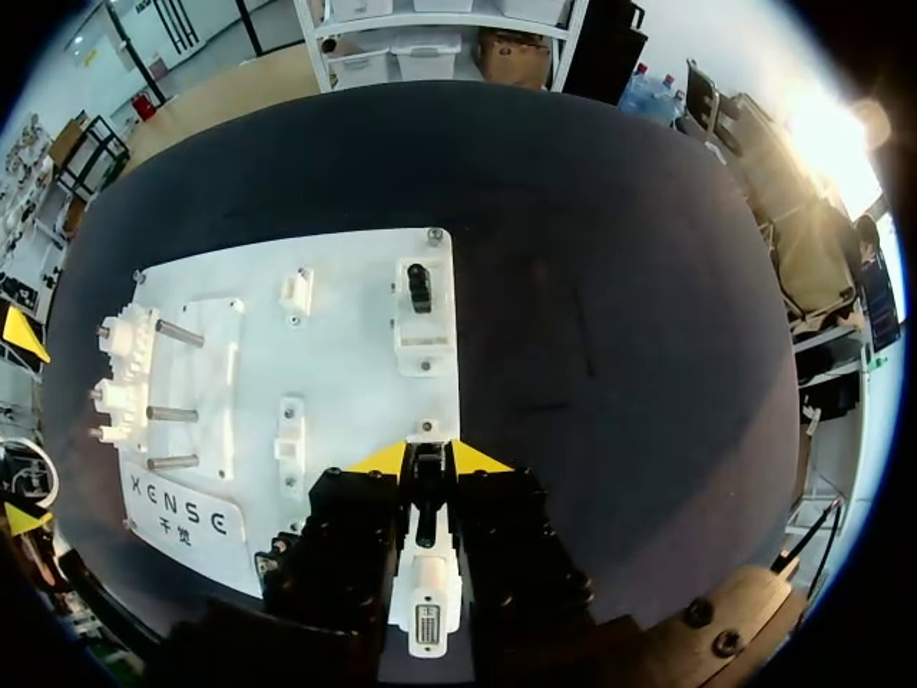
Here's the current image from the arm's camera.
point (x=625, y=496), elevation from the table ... 0.0 centimetres
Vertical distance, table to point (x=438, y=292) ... 2.7 centimetres
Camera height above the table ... 16.6 centimetres
